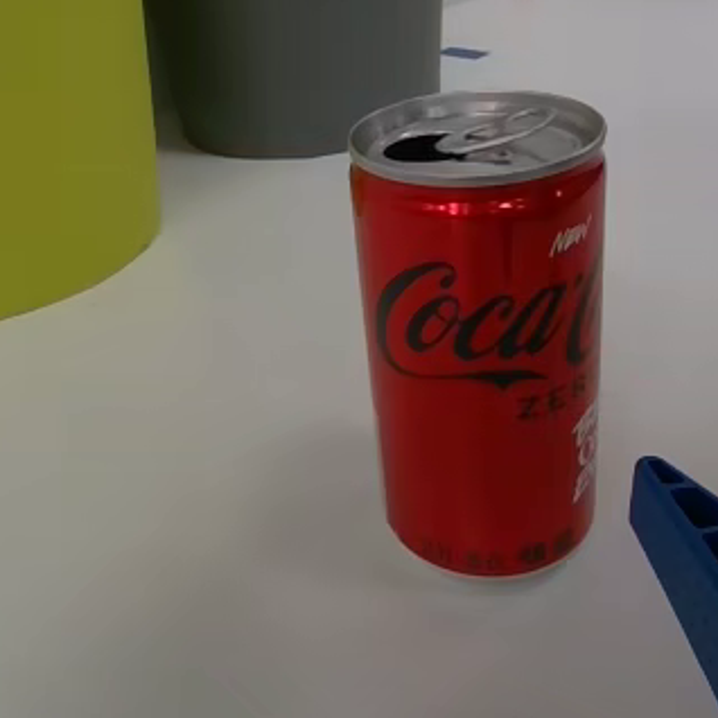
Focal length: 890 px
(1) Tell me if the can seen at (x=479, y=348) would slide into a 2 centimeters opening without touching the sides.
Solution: no
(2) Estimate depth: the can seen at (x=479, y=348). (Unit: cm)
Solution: roughly 17.5 centimeters
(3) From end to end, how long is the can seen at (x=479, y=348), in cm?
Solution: roughly 10.9 centimeters
